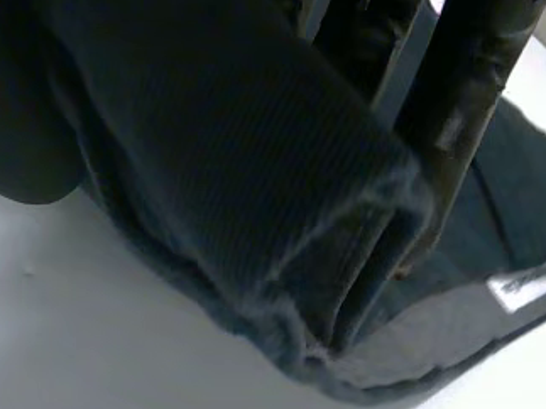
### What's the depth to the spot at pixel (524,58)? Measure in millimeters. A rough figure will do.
621 millimeters

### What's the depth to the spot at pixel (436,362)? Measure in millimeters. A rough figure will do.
239 millimeters

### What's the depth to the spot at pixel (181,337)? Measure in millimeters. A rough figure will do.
181 millimeters

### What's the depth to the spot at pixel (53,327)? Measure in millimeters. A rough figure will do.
161 millimeters

